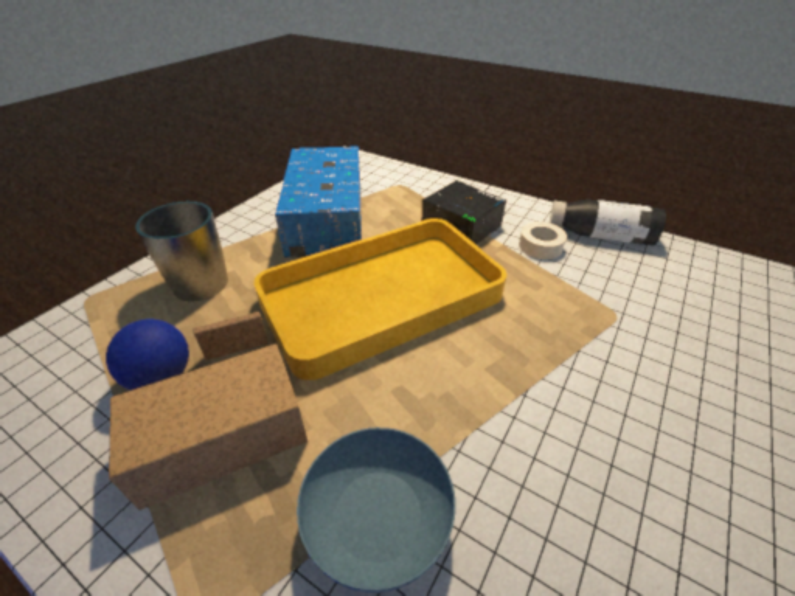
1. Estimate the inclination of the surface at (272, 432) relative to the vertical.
0 degrees
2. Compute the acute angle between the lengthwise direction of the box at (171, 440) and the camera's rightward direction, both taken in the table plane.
26 degrees
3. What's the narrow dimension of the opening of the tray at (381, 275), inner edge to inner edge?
12.5cm
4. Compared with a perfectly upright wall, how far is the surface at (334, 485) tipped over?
58 degrees
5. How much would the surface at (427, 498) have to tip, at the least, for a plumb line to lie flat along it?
60 degrees
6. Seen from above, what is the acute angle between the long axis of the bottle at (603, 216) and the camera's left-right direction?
16 degrees
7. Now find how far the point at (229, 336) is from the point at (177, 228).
15.1cm
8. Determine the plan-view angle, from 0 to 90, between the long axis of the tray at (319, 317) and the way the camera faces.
61 degrees
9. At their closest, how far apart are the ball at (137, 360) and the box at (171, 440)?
1.9cm
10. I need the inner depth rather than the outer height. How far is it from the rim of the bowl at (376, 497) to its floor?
2.6cm
